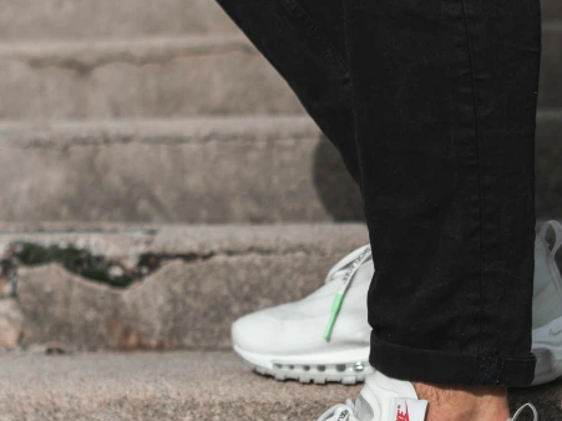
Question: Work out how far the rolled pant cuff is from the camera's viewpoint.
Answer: 94.6 centimetres

